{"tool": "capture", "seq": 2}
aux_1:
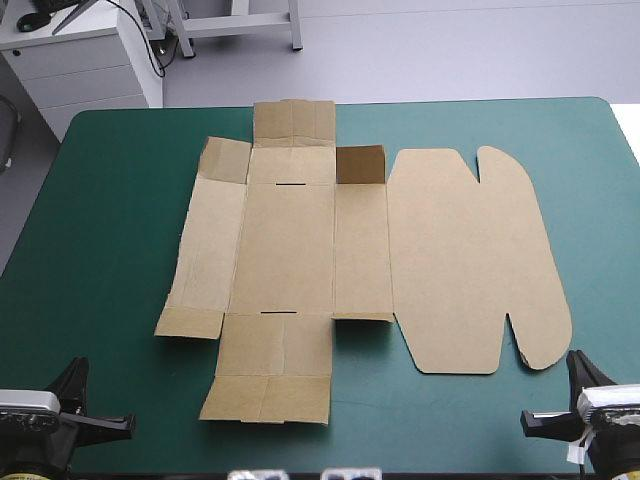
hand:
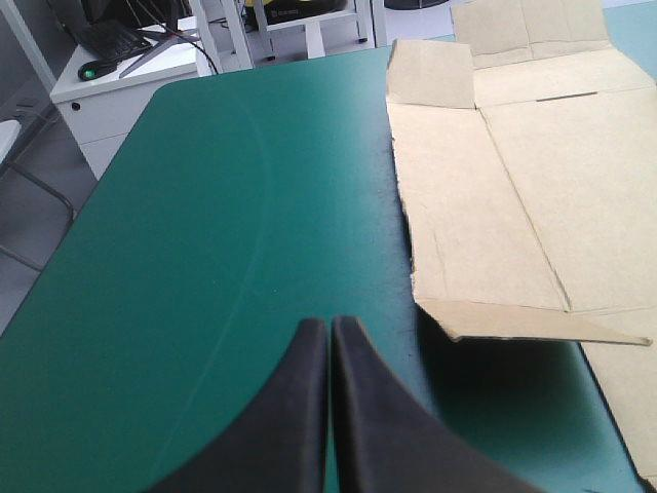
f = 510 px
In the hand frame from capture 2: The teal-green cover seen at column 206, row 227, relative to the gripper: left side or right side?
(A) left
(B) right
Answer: (A) left
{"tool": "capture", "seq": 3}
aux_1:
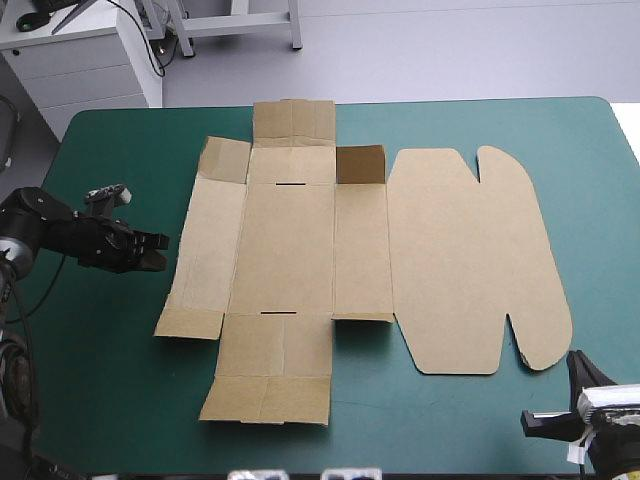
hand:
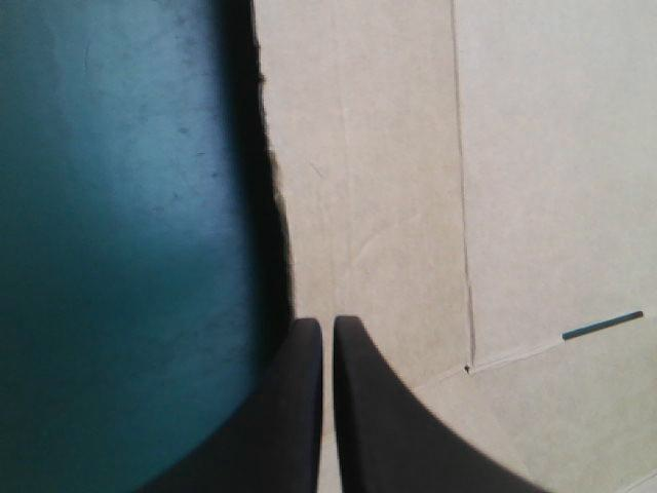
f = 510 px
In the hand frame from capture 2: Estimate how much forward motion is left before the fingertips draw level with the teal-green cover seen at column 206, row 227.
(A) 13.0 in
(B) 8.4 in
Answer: (A) 13.0 in
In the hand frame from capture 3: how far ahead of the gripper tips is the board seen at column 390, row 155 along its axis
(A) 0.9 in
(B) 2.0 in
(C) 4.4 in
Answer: (C) 4.4 in
